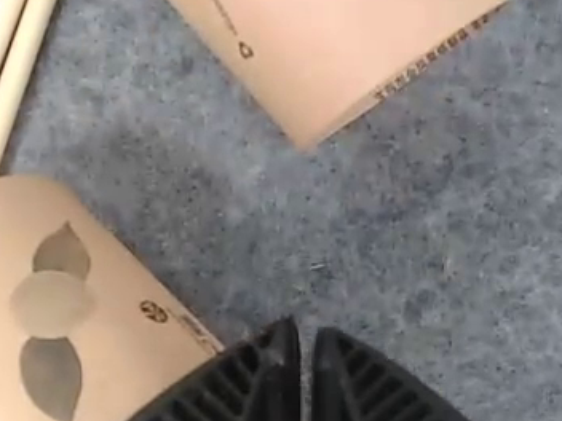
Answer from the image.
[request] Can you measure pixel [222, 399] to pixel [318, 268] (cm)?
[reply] Roughly 6.5 cm
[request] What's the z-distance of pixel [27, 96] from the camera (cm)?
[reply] Roughly 18.5 cm
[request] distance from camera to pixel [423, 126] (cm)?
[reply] Roughly 17.5 cm
